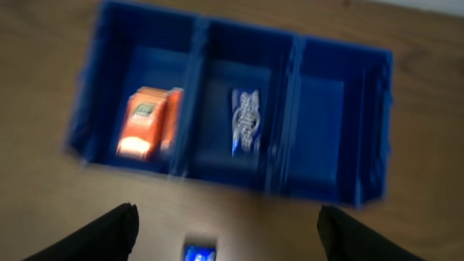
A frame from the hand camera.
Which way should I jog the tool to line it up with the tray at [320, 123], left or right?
Right.
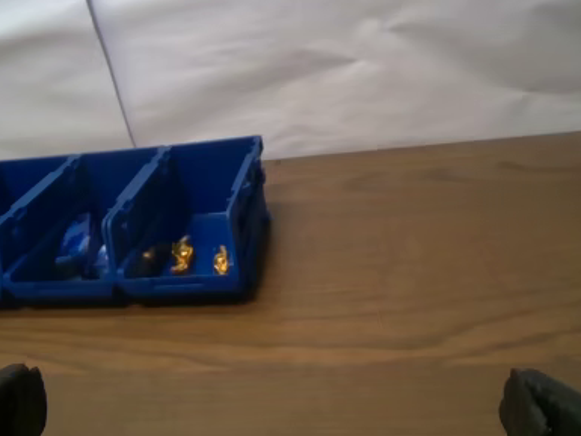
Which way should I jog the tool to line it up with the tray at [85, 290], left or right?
Left.
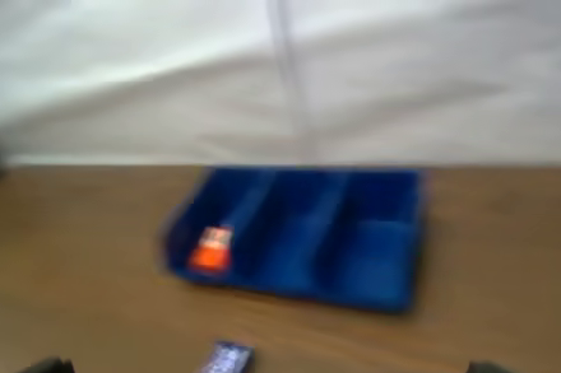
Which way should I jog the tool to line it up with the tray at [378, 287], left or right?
Right.
